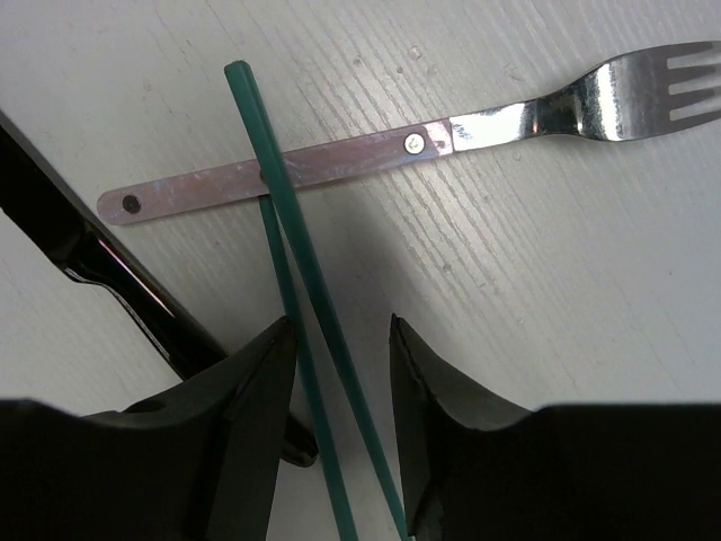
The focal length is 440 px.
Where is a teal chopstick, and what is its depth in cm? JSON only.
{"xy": [239, 73], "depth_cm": 13.8}
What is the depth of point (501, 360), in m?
0.16
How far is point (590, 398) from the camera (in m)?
0.16
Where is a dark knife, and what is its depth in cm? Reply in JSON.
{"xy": [46, 211], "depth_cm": 14.0}
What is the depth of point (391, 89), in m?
0.14
